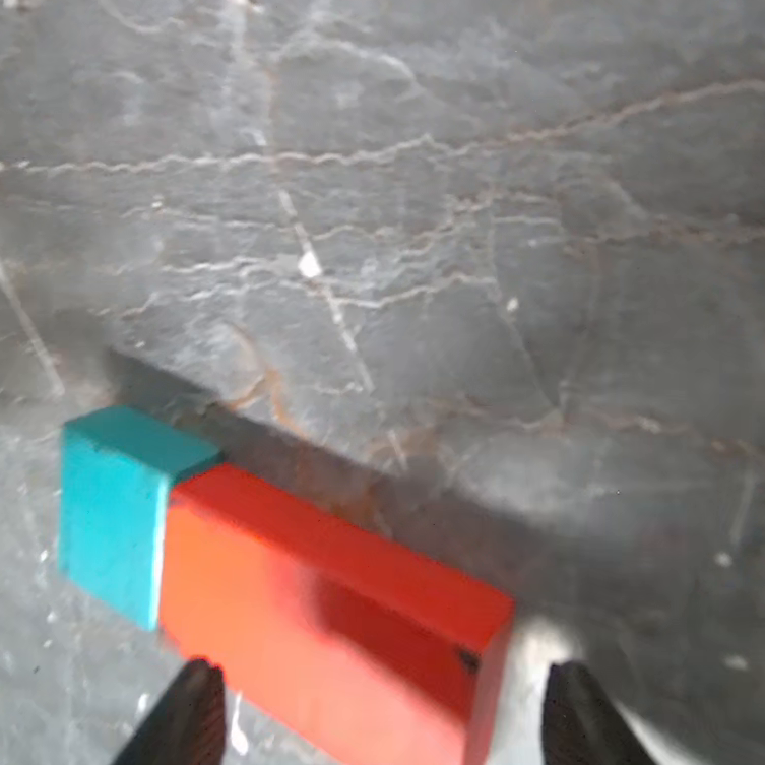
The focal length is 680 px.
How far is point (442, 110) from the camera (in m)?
0.100
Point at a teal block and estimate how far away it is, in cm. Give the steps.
Position in the image: (125, 458)
Edges: (85, 589), (151, 418)
Span in the image = sqrt((151 - 85)^2 + (589 - 418)^2) = 183 px
True span: about 3.4 cm
Depth = focal length * true span / span in the image = 680 * 3.4 / 183 = 12.6 cm
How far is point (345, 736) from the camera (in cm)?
10.5
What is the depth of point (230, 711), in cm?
14.0
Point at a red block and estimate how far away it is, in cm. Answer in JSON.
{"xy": [356, 636], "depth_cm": 10.2}
